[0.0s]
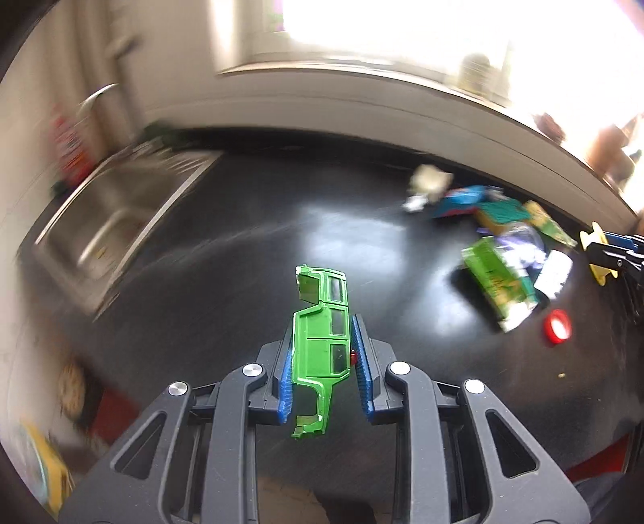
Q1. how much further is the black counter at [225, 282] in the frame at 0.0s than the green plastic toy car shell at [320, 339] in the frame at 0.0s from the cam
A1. About 18.6 cm

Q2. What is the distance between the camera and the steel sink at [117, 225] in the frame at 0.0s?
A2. About 56.9 cm

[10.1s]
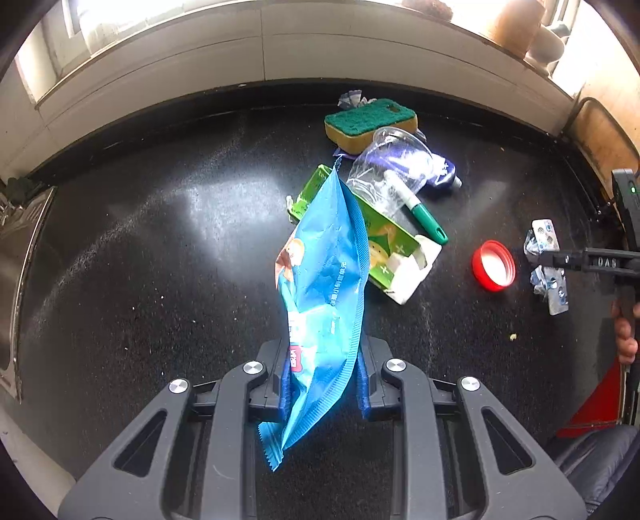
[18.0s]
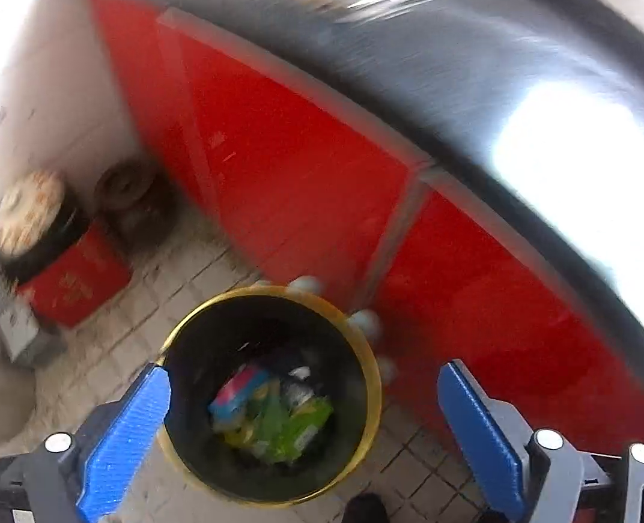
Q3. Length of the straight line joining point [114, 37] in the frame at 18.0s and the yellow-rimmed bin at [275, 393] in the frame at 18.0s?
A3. About 71.9 cm

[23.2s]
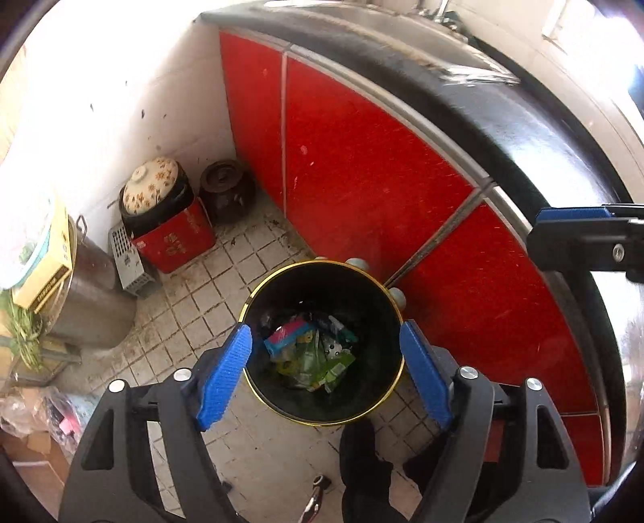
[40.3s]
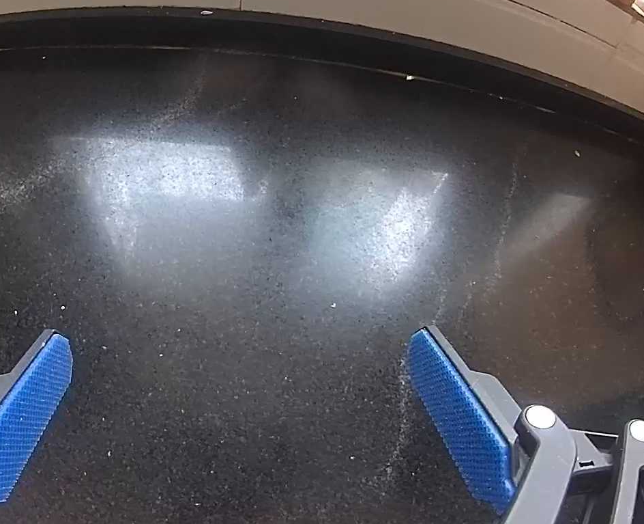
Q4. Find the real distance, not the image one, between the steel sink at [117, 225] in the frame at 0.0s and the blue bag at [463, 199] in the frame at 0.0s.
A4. About 89.6 cm

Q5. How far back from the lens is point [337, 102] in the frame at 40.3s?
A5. About 36.8 cm

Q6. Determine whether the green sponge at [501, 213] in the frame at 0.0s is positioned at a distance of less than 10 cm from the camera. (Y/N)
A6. N

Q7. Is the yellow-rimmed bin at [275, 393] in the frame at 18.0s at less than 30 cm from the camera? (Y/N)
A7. N

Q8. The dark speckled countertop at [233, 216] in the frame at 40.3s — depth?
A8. About 29.3 cm

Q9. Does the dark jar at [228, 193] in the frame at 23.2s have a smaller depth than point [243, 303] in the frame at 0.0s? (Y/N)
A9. N

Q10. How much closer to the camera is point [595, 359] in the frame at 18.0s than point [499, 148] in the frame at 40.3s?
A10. 17.4 cm

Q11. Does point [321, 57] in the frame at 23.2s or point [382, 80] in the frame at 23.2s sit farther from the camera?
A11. Point [321, 57] in the frame at 23.2s

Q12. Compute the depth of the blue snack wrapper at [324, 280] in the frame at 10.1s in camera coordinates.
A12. About 10.1 cm

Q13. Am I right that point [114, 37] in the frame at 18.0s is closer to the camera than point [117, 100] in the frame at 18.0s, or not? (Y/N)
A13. Y

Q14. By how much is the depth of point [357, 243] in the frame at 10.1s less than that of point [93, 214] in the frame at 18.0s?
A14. 67.9 cm

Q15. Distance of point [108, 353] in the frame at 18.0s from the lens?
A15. About 83.1 cm

